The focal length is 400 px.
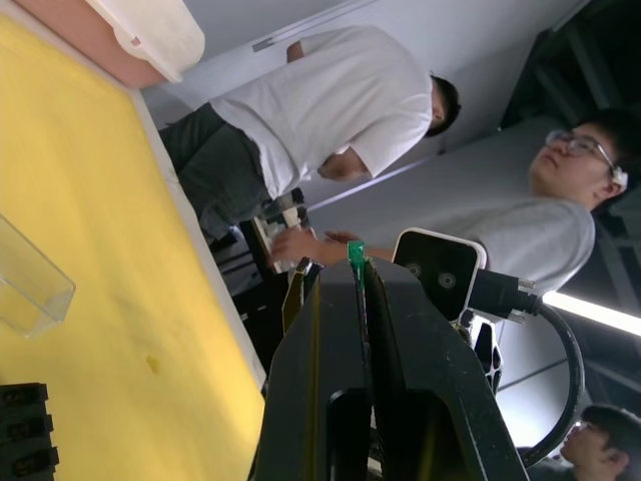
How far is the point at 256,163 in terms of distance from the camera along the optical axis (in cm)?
106.0

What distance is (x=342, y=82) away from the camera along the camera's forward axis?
3.577 feet

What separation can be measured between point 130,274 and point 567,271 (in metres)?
0.897

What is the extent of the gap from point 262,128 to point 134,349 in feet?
2.762

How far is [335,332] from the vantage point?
0.220 ft

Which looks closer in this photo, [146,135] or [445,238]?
[445,238]

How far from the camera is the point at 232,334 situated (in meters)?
0.599

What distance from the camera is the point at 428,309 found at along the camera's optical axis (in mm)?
73

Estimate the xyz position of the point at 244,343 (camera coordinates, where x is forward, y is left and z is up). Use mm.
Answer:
(654, 123, -176)

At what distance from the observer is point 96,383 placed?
25.6 centimetres

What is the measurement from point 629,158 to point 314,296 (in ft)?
3.616

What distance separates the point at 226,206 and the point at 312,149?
290 mm

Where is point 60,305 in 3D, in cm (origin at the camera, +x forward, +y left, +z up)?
(24.9, 16.5, -4.4)

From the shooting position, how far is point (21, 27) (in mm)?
383

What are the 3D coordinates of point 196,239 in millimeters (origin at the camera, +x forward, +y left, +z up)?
(642, 199, -4)

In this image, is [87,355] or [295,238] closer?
[87,355]

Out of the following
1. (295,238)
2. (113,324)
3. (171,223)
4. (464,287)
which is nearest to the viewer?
(464,287)

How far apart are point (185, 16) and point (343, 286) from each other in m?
0.535

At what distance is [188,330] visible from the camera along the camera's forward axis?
438 mm

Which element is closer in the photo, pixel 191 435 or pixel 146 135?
pixel 191 435

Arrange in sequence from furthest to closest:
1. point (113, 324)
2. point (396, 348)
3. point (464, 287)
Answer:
point (113, 324) → point (464, 287) → point (396, 348)

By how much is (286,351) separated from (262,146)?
1.029 m

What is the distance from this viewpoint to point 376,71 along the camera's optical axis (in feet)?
3.586
